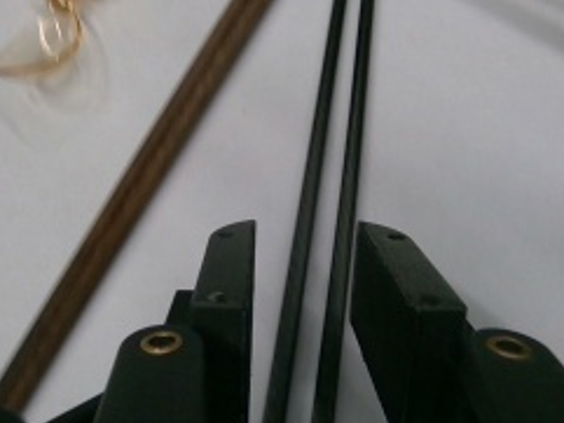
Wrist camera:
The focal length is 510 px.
1. Report the depth value at the black chopsticks at (317, 120). Reply in plain English.
The camera sees the black chopsticks at (317, 120) at a depth of 0.155 m.
2. What distance separates the spot at pixel (490, 64) from the camera? Reply in plain English.
The spot at pixel (490, 64) sits 0.163 m from the camera.
3. which one is more distant the spot at pixel (511, 267) or the spot at pixel (83, 40)
Reply in plain English.
From the camera's viewpoint, the farther of the spot at pixel (511, 267) and the spot at pixel (83, 40) is the spot at pixel (83, 40).
